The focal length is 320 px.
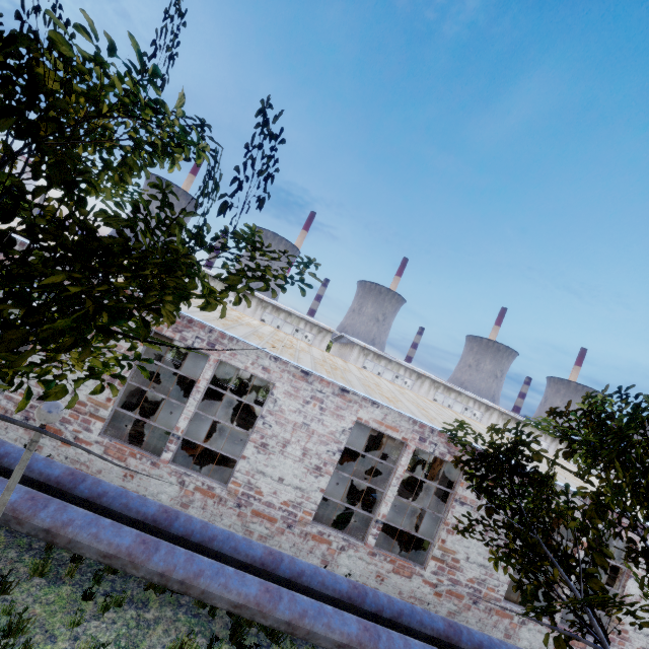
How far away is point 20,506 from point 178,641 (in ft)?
11.5

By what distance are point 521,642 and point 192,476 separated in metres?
10.9

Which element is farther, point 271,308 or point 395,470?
point 271,308

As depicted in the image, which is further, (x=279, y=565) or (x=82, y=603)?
(x=279, y=565)

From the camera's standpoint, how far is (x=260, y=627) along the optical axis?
21.3ft

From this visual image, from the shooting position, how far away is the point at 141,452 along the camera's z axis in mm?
8844

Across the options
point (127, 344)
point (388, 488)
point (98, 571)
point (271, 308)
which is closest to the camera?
point (98, 571)

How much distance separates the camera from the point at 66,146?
4766 mm

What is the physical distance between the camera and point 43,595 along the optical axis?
5426mm

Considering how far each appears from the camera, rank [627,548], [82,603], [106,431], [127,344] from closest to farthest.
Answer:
[627,548], [82,603], [127,344], [106,431]

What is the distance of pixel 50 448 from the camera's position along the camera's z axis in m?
8.52

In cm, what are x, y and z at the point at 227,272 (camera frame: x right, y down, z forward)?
(-102, -55, 340)

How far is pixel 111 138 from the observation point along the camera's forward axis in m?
5.35

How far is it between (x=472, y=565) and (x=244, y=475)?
285 inches

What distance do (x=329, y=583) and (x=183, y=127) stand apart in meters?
8.56

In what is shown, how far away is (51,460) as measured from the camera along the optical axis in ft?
21.9

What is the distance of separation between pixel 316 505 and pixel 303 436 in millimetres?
1975

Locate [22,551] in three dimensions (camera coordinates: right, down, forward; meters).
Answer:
(-5.58, 4.19, 6.00)

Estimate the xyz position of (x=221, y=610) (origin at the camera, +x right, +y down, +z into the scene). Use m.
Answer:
(-2.10, 5.85, 6.62)

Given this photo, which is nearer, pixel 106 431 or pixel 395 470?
pixel 395 470

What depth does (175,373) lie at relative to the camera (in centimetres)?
2066

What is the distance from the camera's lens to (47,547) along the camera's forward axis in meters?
6.20

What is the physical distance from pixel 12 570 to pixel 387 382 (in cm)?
1235
